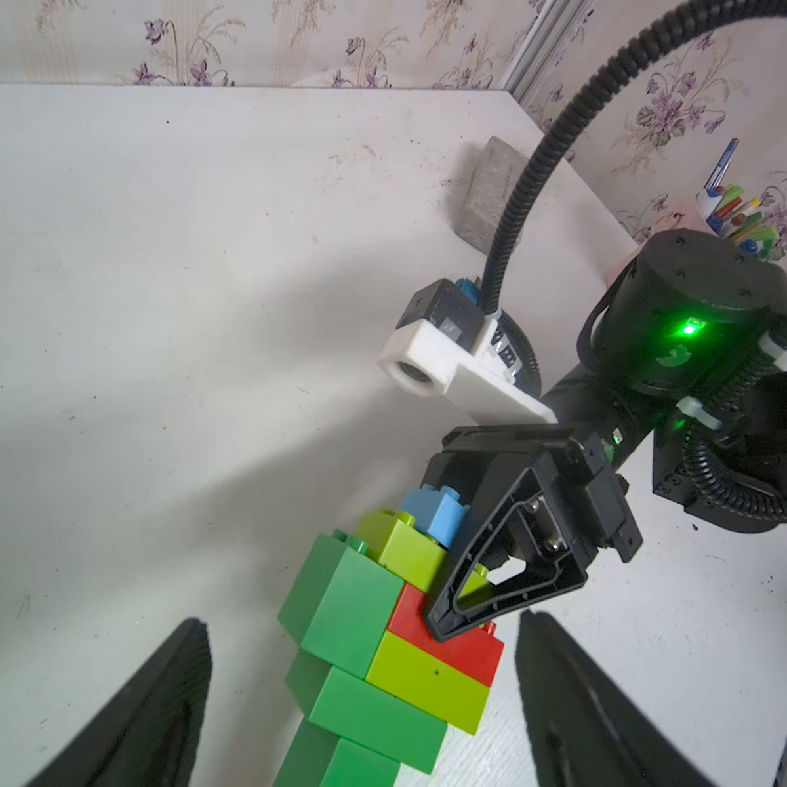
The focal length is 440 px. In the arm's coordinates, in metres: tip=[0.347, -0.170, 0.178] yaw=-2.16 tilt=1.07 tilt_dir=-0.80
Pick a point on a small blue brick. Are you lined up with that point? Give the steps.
Small blue brick: at (431, 504)
Spot straight below the gripper: (256, 665)
Offset right in the image ≈ 0.057 m
Offset up in the image ≈ 0.057 m
Image right, in the arm's axes = (cos(yaw), sin(yaw)) = (cos(-2.16), sin(-2.16)) = (-0.556, -0.831)
Image up, in the arm's axes = (-sin(yaw), cos(yaw)) = (0.831, -0.556)
Move = offset right × image right + offset up × image up = 0.057 × (-0.556, -0.831) + 0.057 × (0.831, -0.556) = (0.016, -0.079) m
New position = tip + move = (0.347, -0.170) + (0.016, -0.079) = (0.363, -0.249) m
Distance to move = √(0.016² + (-0.079)²) = 0.081 m
Lined up (within 0.02 m)? 0.081 ≥ 0.02, so no
